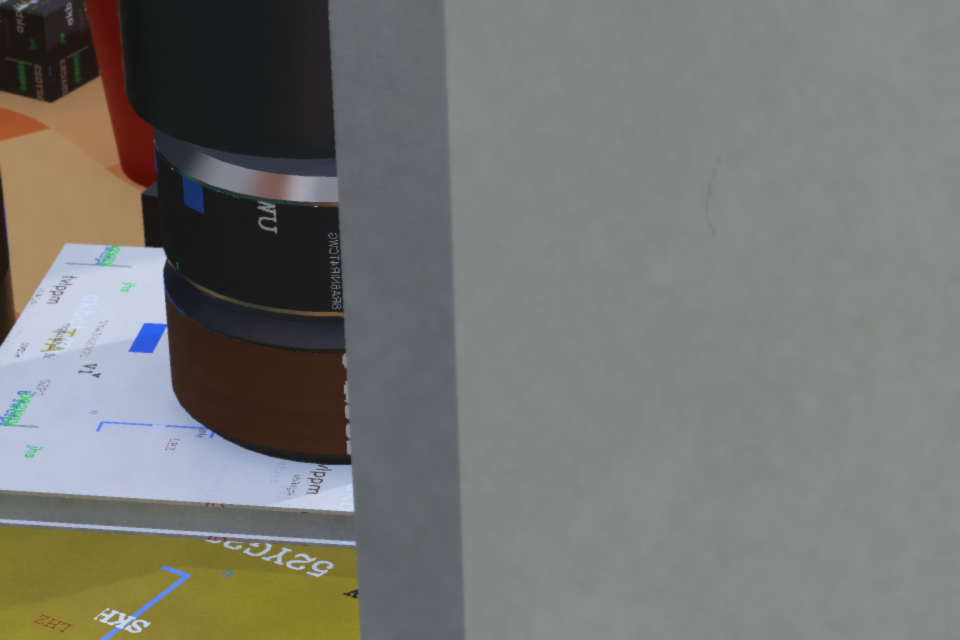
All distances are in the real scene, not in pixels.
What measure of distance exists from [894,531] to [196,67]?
318mm

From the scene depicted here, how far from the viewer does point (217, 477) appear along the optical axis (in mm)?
709

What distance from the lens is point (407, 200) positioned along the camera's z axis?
1.112 feet

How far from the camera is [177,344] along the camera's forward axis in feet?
2.367

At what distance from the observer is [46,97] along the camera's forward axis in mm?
1009

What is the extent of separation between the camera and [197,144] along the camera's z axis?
2.283 ft

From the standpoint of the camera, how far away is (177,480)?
0.708m

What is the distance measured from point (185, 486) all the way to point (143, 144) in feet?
0.839

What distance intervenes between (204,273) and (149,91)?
4.1 centimetres

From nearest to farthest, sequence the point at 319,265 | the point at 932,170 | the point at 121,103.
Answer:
the point at 932,170, the point at 319,265, the point at 121,103

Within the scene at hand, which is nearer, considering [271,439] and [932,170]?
[932,170]

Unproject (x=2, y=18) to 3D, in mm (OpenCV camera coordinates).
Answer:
(-149, -94, 1005)

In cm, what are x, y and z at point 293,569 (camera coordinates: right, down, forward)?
(-4.0, 5.4, 69.2)

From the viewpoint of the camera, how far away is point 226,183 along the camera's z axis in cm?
68.6

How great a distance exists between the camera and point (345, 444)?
705 millimetres

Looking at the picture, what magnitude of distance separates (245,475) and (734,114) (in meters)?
0.367

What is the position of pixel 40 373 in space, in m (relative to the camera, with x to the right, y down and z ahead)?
(-0.103, 0.013, 0.754)

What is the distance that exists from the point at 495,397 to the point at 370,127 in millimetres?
32

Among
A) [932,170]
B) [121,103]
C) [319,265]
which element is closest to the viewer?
[932,170]

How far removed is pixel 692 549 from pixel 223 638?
304 millimetres

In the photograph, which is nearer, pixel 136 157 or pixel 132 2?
pixel 132 2

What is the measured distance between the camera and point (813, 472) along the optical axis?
0.386 metres
